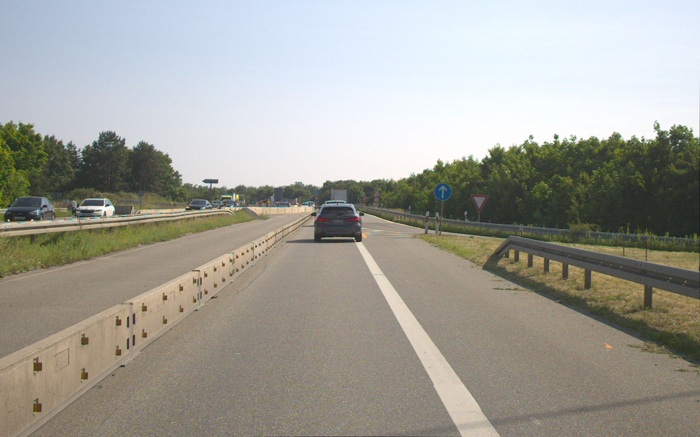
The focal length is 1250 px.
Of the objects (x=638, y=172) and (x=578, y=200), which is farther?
(x=578, y=200)

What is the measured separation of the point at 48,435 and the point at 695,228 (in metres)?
57.4

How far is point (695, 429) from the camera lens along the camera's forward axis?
8.42 m

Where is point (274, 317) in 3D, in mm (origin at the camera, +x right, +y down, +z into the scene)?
(-957, 1334, 16303)

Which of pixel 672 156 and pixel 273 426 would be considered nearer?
pixel 273 426

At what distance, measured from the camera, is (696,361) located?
12.0 meters

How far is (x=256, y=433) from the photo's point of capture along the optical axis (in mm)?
8117

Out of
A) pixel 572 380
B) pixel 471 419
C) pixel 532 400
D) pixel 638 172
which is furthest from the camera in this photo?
pixel 638 172

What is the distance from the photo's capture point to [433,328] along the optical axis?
14946 millimetres

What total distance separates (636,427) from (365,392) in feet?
7.73

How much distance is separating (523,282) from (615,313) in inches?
266

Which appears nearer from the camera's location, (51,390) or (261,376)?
(51,390)

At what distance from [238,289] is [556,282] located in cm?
573

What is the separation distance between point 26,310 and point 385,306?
198 inches

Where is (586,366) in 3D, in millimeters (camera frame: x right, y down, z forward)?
(2216, 1409, 11616)

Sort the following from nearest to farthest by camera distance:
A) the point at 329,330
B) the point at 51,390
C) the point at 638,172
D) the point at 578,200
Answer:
the point at 51,390 < the point at 329,330 < the point at 638,172 < the point at 578,200

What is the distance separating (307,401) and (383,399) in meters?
0.59

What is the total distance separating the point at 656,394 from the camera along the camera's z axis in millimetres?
9947

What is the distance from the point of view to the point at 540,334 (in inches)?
567

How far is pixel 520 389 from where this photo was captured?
10107 mm

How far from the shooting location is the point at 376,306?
18020 mm

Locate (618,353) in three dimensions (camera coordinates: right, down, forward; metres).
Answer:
(2.74, 1.40, 12.66)

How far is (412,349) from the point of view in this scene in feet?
42.0
